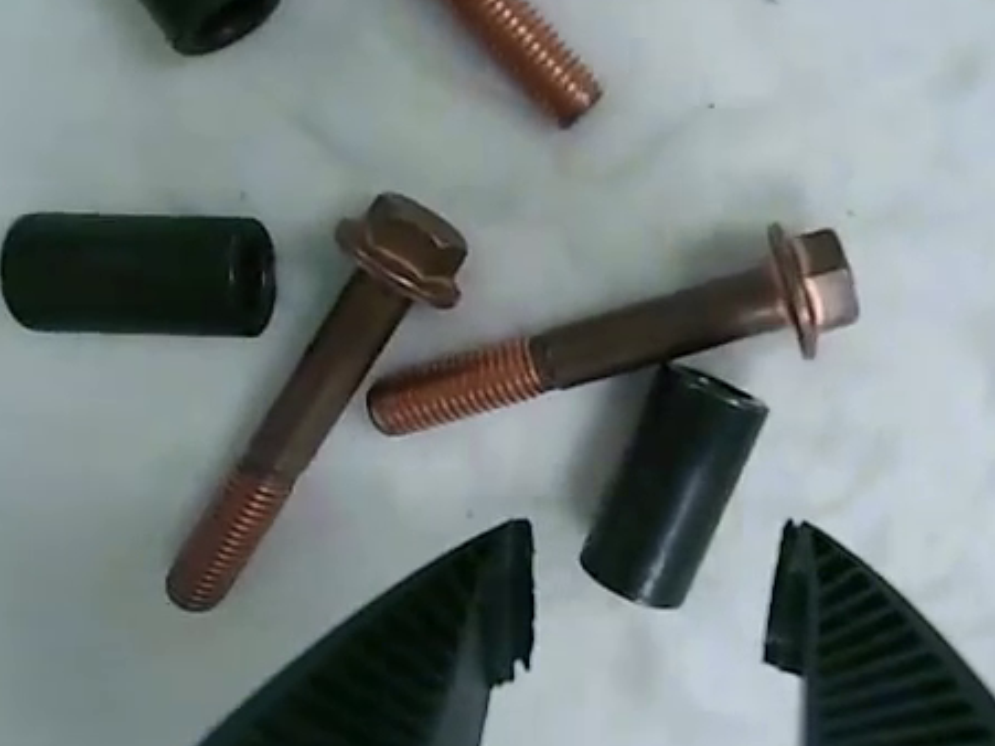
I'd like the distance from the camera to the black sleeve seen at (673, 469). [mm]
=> The camera is 142 mm from the black sleeve seen at (673, 469).
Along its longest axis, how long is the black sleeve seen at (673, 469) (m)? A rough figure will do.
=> Roughly 0.03 m.
